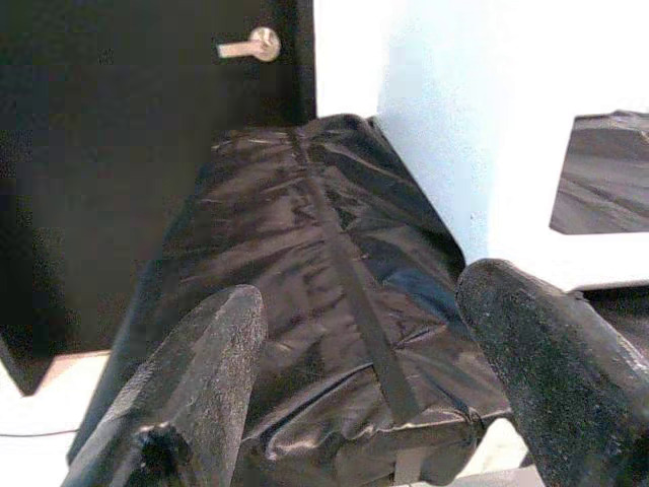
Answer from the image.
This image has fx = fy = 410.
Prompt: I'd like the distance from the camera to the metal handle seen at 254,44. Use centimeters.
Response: about 83.3 centimeters

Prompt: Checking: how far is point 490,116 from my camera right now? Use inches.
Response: about 11.1 inches

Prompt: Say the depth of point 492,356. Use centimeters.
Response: about 9.1 centimeters

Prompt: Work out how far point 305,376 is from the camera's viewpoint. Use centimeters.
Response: about 24.3 centimeters

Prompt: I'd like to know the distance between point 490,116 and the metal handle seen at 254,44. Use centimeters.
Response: about 69.1 centimeters

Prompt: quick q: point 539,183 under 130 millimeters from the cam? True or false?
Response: false

